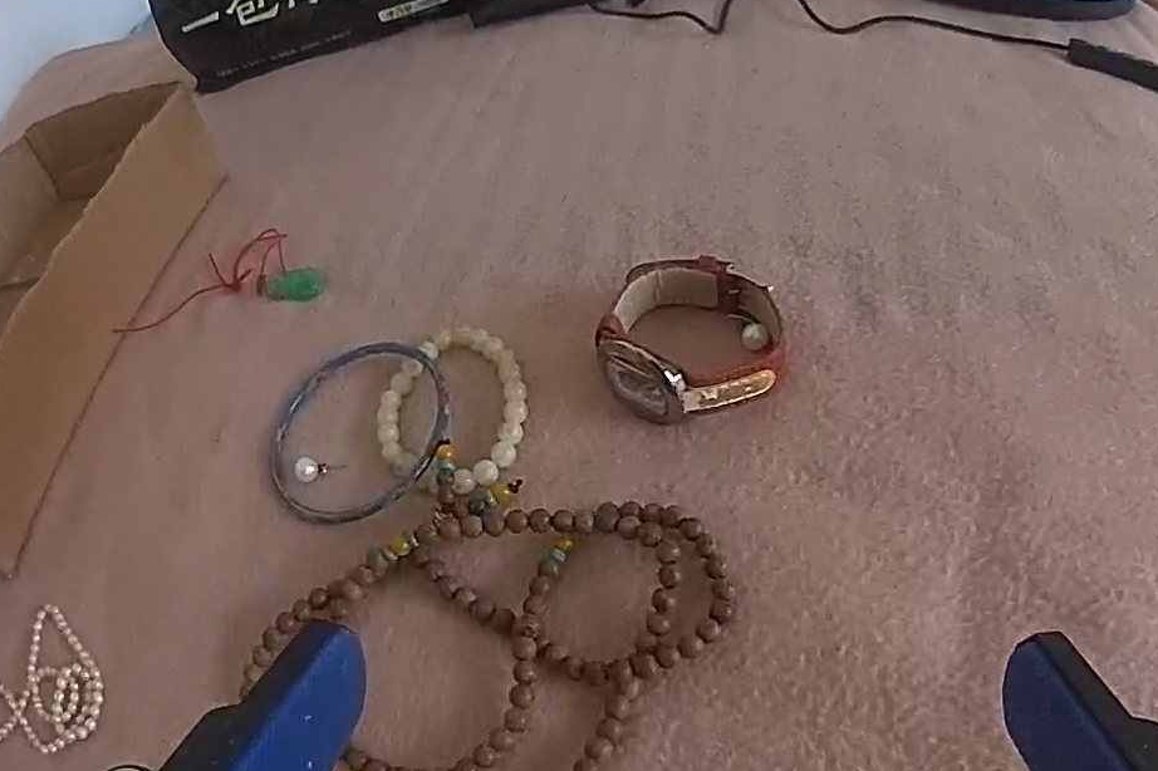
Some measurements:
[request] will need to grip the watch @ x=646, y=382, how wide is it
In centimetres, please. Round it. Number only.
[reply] 6
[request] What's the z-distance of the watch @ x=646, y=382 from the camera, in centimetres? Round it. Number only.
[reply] 23
